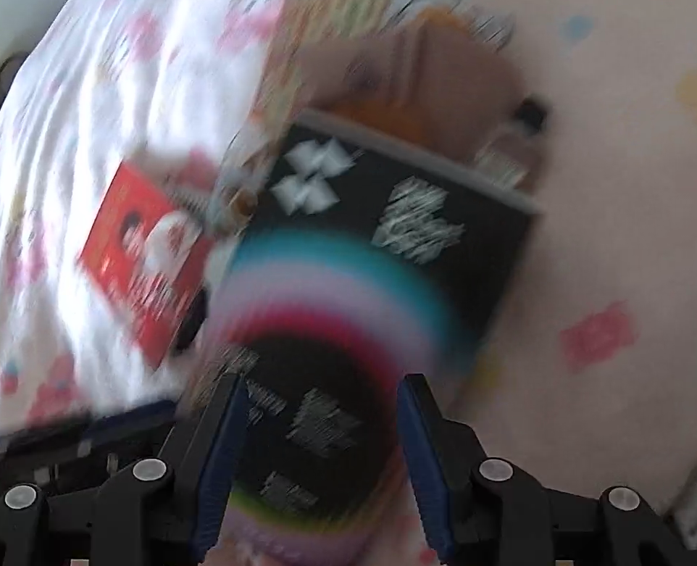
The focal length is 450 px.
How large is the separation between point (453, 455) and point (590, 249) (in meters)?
0.108

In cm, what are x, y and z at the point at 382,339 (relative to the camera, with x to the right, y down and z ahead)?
(1.2, 2.0, 15.5)

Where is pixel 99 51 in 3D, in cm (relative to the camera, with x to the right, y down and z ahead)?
(-24.3, -22.8, 34.8)

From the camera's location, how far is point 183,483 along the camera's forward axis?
7.6 centimetres

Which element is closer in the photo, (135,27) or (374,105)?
(374,105)

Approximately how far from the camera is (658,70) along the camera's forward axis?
149 millimetres

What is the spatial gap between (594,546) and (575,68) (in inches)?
7.24

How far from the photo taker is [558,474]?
0.142m

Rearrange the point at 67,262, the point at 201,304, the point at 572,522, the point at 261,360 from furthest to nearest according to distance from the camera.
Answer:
the point at 67,262 > the point at 201,304 > the point at 261,360 > the point at 572,522

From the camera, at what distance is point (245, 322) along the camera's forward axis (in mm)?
175

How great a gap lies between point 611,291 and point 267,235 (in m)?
0.134

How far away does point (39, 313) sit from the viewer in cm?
30.3

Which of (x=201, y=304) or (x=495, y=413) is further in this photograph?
(x=201, y=304)

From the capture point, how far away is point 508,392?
0.157 m

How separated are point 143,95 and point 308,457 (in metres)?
0.281

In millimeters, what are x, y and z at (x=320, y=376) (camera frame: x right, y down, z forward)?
(-10, 35, 163)

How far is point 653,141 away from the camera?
0.482ft

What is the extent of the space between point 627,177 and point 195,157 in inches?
8.96

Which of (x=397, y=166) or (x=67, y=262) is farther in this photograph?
(x=67, y=262)

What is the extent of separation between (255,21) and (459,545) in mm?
297

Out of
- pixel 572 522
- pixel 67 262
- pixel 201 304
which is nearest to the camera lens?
pixel 572 522

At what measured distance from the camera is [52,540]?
0.061 meters

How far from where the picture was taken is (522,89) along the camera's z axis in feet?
0.542
